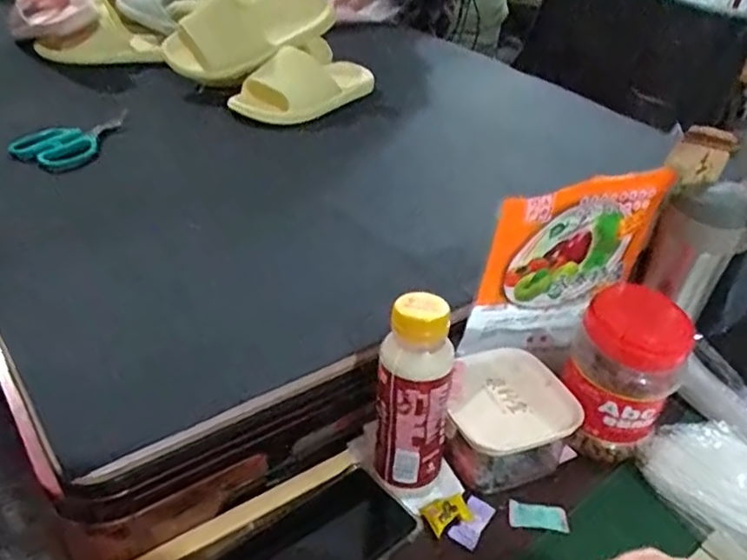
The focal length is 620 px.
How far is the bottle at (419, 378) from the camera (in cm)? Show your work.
Edge pixels: (425, 291), (405, 491)
Actual span parallel to the image plane ≈ 15.3 cm
Apparent span = √((425 − 405)² + (491 − 291)²) = 201 px
Depth = focal length × actual span / apparent span = 620 × 15.3 / 201 = 47.2 cm
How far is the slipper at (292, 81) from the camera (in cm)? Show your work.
Edge pixels: (227, 105), (374, 78)
Actual span parallel to the image plane ≈ 22.3 cm
Apparent span = √((374 − 227)² + (105 − 78)²) = 149 px
Depth = focal length × actual span / apparent span = 620 × 22.3 / 149 = 92.8 cm
